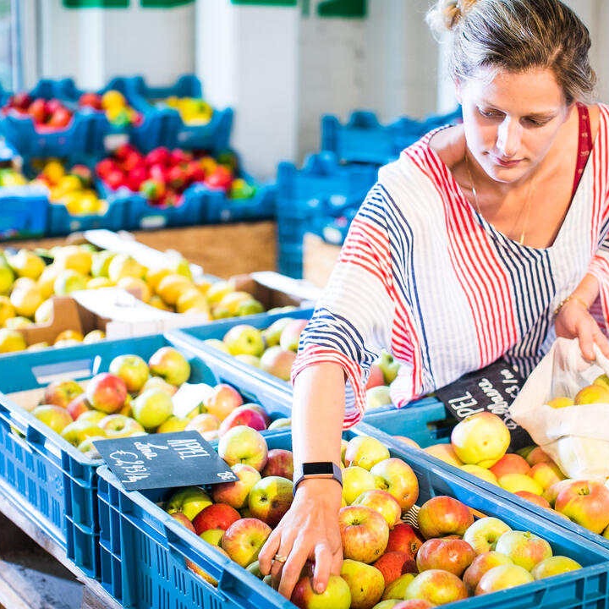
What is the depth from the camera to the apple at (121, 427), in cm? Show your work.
Edge pixels: (97, 424), (144, 433)
Actual span across the line of sight ≈ 10.4 cm
Span in pixels = sqrt((144 - 97)^2 + (433 - 424)^2) = 48 px
Focal length ≈ 960 px
Distance = focal length * actual span / span in pixels = 960 * 10.4 / 48 = 208.0 cm
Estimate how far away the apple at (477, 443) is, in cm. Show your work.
Edge pixels: (450, 439), (510, 439)
Actual span across the line of sight ≈ 11.3 cm
Span in pixels = 510 - 450 = 60 px
Distance = focal length * actual span / span in pixels = 960 * 11.3 / 60 = 180.8 cm
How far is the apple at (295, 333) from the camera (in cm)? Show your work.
Edge pixels: (298, 319), (286, 349)
Actual span across the line of sight ≈ 8.6 cm
Span in pixels = sqrt((298 - 286)^2 + (349 - 319)^2) = 32 px
Distance = focal length * actual span / span in pixels = 960 * 8.6 / 32 = 258.0 cm
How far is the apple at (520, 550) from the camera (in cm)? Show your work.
Edge pixels: (504, 533), (551, 556)
Actual span across the line of sight ≈ 7.7 cm
Span in pixels = sqrt((551 - 504)^2 + (556 - 533)^2) = 52 px
Distance = focal length * actual span / span in pixels = 960 * 7.7 / 52 = 142.2 cm
